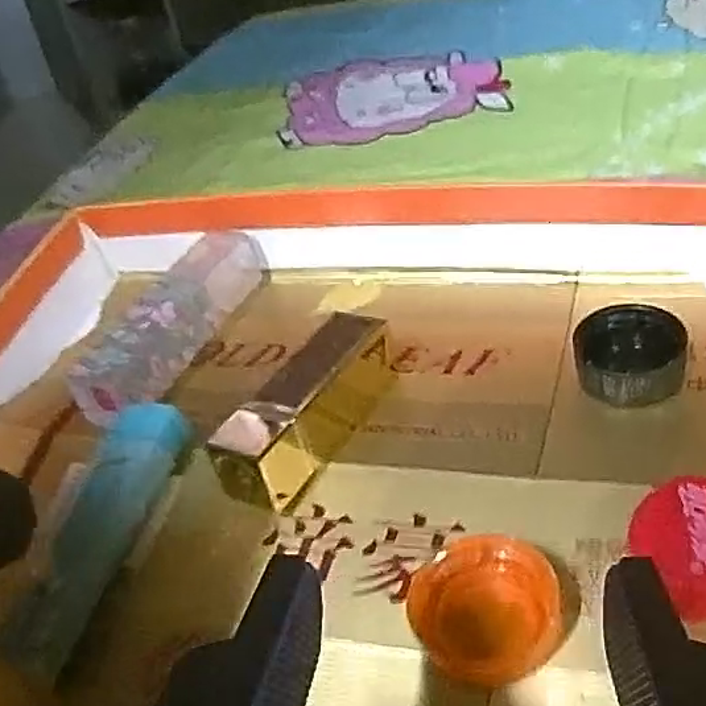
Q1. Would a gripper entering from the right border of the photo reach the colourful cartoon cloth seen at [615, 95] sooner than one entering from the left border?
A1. yes

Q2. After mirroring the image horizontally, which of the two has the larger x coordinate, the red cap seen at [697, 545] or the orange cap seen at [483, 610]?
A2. the orange cap

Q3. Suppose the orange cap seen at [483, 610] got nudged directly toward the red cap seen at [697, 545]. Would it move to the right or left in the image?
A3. right

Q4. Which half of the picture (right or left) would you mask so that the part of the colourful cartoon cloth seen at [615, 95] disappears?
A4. right

